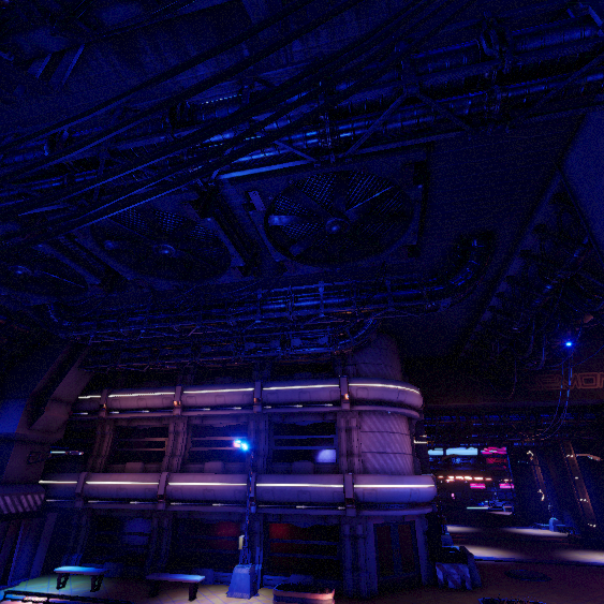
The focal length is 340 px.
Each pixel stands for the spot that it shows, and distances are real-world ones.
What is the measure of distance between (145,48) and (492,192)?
405 inches

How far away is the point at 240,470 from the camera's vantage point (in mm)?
18688

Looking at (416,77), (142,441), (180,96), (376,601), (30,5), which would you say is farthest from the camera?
(142,441)

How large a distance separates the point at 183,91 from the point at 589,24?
620 centimetres

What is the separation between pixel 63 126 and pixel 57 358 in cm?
2193

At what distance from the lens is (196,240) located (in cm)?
1192

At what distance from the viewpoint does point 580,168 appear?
351 inches

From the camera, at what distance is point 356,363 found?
1975cm

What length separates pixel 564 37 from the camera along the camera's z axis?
15.5ft

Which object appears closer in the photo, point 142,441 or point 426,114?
point 426,114

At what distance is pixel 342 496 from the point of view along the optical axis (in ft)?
53.1

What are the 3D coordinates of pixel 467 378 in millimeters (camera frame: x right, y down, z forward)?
(12204, 5600, 25407)

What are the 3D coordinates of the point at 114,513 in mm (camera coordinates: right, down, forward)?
(-10414, 11719, 19298)

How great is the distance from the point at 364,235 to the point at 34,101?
950 cm

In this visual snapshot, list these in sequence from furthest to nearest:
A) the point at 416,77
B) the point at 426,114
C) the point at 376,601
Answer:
1. the point at 376,601
2. the point at 426,114
3. the point at 416,77

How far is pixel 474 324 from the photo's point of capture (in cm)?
2011

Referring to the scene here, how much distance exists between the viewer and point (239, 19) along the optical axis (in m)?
6.74

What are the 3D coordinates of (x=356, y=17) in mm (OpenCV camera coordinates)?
(1087, -5633, 6695)

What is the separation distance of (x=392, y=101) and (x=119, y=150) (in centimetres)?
492

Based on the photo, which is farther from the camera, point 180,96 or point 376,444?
point 376,444

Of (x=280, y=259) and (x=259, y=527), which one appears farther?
(x=259, y=527)

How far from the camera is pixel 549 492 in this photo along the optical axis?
35.2 metres

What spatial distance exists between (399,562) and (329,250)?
1532cm
